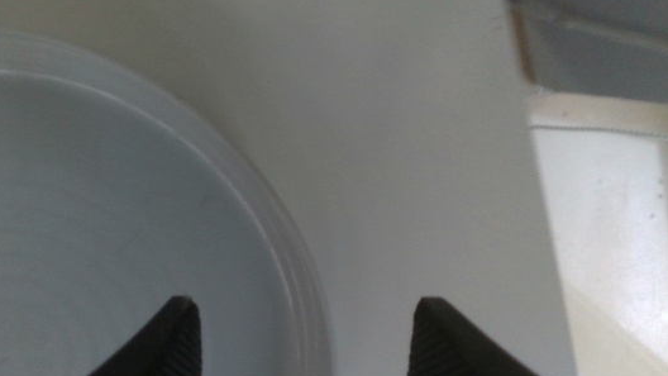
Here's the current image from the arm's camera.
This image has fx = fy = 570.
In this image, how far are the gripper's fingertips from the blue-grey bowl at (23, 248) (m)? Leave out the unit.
0.095

